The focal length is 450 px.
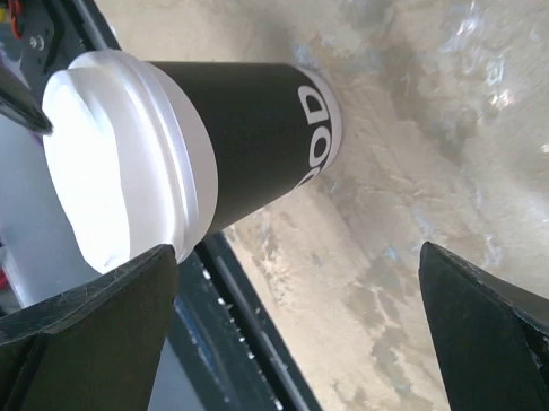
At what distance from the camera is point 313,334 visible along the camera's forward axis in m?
0.294

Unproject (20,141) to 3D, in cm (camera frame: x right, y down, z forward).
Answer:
(-30.9, -7.8, 55.6)

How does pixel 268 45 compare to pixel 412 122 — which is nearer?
pixel 412 122

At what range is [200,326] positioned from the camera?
0.385 metres

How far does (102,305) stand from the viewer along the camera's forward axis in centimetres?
9.6

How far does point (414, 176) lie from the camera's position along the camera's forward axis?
20.8 cm

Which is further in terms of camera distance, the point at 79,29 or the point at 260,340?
the point at 79,29

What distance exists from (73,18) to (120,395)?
1.238ft

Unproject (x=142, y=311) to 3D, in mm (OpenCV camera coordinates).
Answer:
(-35, 28, 120)

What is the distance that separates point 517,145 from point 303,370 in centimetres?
21.4

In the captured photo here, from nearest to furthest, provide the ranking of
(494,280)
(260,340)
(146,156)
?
1. (494,280)
2. (146,156)
3. (260,340)

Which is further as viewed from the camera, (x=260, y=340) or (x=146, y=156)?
(x=260, y=340)

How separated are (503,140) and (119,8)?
293 millimetres

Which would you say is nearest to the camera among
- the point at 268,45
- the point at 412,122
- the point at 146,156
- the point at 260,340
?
the point at 146,156

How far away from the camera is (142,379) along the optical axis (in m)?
0.121

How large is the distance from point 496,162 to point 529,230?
0.104ft

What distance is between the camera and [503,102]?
170 mm

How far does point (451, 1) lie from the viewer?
0.566 feet

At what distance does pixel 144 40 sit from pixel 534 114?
269 millimetres

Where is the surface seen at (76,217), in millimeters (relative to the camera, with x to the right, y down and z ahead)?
(-76, 5, 176)

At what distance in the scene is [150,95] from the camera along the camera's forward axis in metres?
0.142

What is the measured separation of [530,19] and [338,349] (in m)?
0.210

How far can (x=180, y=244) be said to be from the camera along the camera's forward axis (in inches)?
6.07
